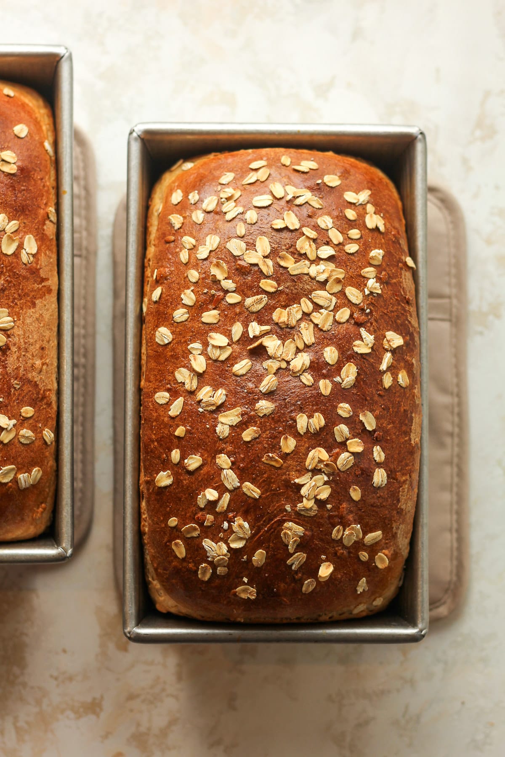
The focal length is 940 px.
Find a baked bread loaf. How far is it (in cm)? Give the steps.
Position in the image: (276, 387)
Edge pixels: (276, 148), (276, 621)
Span in pixels = 621 - 148 = 473 px
Actual span: about 20.6 cm
Depth = focal length * actual span / span in pixels = 940 * 20.6 / 473 = 40.9 cm
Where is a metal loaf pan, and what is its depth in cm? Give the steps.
Position in the image: (414, 203)
Edge pixels: (270, 127), (270, 638)
Span in pixels = 638 - 127 = 511 px
Actual span: about 23.2 cm
Depth = focal length * actual span / span in pixels = 940 * 23.2 / 511 = 42.7 cm
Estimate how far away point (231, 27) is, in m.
0.491
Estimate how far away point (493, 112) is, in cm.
49.4
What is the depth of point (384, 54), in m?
0.493
